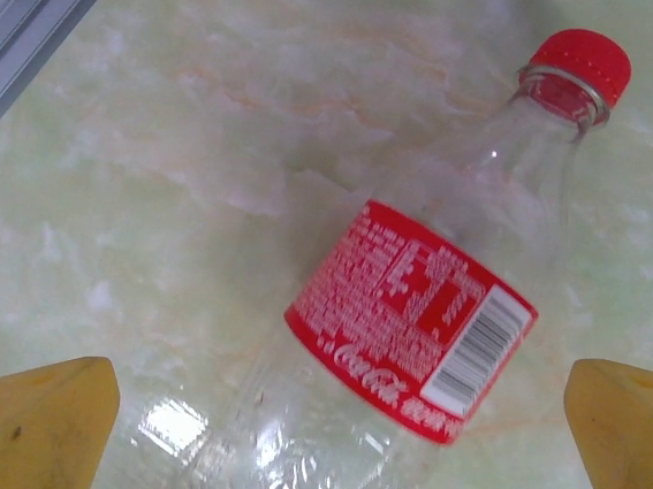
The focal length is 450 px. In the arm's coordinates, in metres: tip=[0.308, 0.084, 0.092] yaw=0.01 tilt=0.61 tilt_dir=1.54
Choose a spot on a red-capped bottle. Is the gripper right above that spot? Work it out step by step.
Red-capped bottle: at (395, 339)
Going straight down, the gripper lands at: (337, 335)
Error right in the picture ≈ 0.015 m
Error up in the picture ≈ 0.000 m
Picture right, in the arm's axes = (cos(yaw), sin(yaw)) = (cos(0.01), sin(0.01)) = (1.000, 0.010)
Picture up, in the arm's axes = (-sin(yaw), cos(yaw)) = (-0.010, 1.000)
Move = error right × picture right + error up × picture up = 0.015 × (1.000, 0.010) + 0.000 × (-0.010, 1.000) = (0.015, 0.000) m
Goal = tip + move = (0.308, 0.084) + (0.015, 0.000) = (0.323, 0.084) m
Length of the move = √(0.015² + 0.000²) = 0.015 m
Lined up (within 0.02 m)? 0.015 < 0.02, so yes
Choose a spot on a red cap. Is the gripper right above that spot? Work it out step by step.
Red cap: at (582, 52)
Going straight down, the gripper lands at: (337, 335)
Error right in the picture ≈ 0.074 m
Error up in the picture ≈ 0.083 m
Picture right, in the arm's axes = (cos(yaw), sin(yaw)) = (cos(0.01), sin(0.01)) = (1.000, 0.010)
Picture up, in the arm's axes = (-sin(yaw), cos(yaw)) = (-0.010, 1.000)
Move = error right × picture right + error up × picture up = 0.074 × (1.000, 0.010) + 0.083 × (-0.010, 1.000) = (0.073, 0.084) m
Goal = tip + move = (0.308, 0.084) + (0.073, 0.084) = (0.381, 0.168) m
Length of the move = √(0.073² + 0.084²) = 0.111 m
Lined up (within 0.02 m)? 0.111 ≥ 0.02, so no
